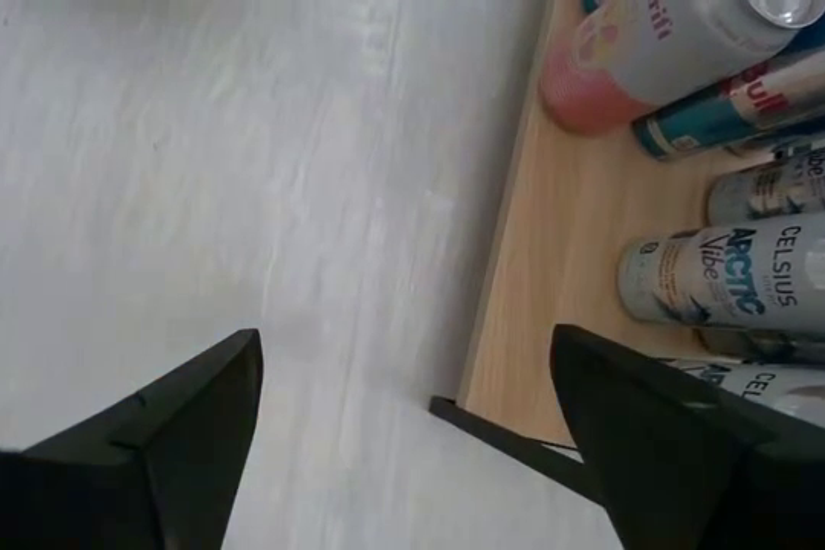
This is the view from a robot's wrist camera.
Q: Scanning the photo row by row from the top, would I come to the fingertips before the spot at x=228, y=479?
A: yep
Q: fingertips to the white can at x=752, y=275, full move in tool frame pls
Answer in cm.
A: right 17.6, down 2.6 and forward 12.1
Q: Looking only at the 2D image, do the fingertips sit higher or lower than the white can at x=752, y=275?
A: lower
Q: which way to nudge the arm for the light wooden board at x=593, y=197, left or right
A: right
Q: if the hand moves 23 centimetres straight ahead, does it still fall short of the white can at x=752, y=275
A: nope
